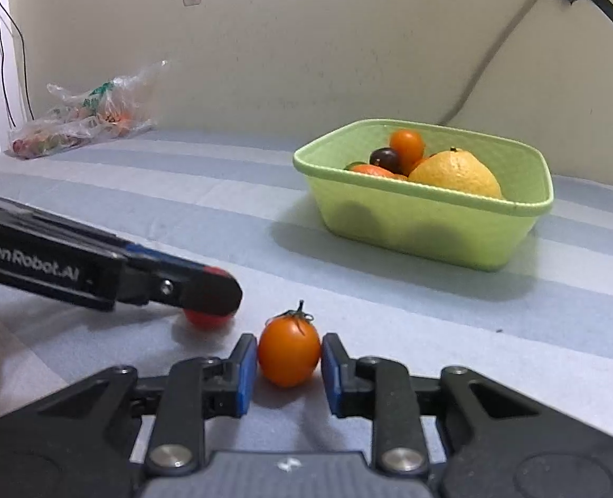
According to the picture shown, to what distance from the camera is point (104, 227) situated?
0.988 feet

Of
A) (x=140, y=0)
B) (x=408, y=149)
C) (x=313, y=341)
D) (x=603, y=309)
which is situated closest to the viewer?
(x=313, y=341)

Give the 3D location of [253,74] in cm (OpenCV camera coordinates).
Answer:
(-7.2, -24.5, 51.2)

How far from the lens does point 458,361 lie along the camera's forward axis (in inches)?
6.71

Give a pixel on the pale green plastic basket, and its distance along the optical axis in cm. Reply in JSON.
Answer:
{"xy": [428, 228], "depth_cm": 22.7}

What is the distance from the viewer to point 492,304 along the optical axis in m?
0.203

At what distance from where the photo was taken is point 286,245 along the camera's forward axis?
26.6 centimetres

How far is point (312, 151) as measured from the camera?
282 mm

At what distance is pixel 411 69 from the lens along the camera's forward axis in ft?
1.413

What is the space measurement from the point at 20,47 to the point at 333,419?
39.28 inches

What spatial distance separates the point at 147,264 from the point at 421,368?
0.413 feet

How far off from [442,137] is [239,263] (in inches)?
9.01

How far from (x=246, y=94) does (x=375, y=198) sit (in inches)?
14.92

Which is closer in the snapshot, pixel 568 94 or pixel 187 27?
pixel 568 94

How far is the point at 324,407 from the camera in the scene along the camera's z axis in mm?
152

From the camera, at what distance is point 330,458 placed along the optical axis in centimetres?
5.7

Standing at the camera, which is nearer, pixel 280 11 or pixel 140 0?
pixel 280 11

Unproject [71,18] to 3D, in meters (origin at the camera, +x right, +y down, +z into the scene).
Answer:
(-0.448, -0.450, 0.564)

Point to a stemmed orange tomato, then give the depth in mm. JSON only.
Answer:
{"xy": [289, 353], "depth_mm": 136}
